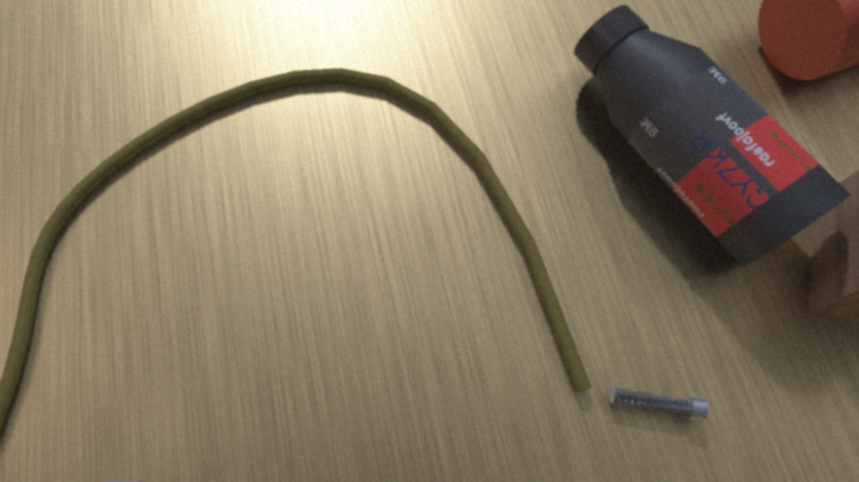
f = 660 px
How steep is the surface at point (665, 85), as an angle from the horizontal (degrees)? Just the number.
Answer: 30
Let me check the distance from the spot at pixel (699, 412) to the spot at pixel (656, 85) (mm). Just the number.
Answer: 124
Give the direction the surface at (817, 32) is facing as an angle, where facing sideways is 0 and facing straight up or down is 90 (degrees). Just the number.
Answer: 0
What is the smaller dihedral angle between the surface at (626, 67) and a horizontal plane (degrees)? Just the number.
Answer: 51
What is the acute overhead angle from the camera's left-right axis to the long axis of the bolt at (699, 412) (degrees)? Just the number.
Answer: 7
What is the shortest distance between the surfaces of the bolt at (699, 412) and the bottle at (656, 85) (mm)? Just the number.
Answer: 53
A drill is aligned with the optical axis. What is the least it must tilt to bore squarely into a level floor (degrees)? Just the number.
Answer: 21
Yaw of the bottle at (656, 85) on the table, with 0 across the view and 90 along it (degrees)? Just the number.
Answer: 55
